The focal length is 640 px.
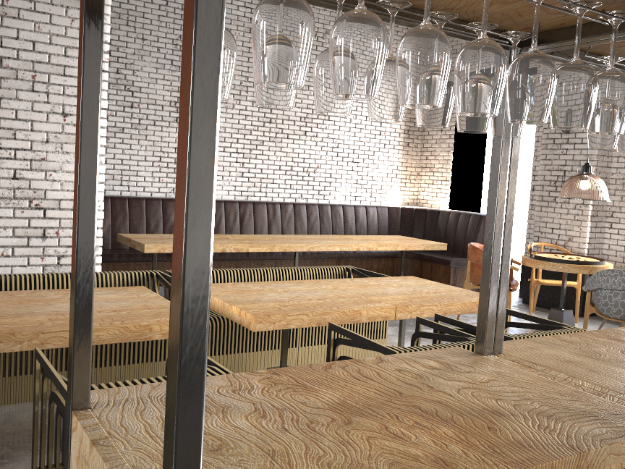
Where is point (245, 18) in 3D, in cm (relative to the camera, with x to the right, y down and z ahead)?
(-95, -307, 910)

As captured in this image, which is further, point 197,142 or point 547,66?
point 547,66

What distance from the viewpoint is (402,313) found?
13.4 ft

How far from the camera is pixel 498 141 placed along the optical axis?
6.14 feet

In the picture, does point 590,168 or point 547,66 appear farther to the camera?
point 590,168

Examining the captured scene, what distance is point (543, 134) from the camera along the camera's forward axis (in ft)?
28.1

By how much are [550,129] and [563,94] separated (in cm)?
764

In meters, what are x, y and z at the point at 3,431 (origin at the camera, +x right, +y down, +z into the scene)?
(-1.74, 1.11, 3.61)

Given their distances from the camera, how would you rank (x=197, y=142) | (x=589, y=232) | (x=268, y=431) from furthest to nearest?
(x=589, y=232), (x=268, y=431), (x=197, y=142)

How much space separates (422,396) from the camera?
152cm

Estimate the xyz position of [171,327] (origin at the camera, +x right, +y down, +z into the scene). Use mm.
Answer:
(-175, 116, 800)

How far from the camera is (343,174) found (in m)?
10.3

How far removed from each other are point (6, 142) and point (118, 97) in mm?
4037

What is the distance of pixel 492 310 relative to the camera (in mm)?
1916

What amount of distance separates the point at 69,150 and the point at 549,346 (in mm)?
3740

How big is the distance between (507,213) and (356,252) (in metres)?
7.44

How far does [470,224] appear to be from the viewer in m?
9.50

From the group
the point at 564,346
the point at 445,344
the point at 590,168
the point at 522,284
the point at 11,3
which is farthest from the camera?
the point at 522,284

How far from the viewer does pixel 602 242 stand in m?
8.18

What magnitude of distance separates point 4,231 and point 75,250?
365cm

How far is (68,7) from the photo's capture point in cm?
455

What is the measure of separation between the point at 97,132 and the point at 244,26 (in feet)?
27.4

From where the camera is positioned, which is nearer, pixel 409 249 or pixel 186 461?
pixel 186 461
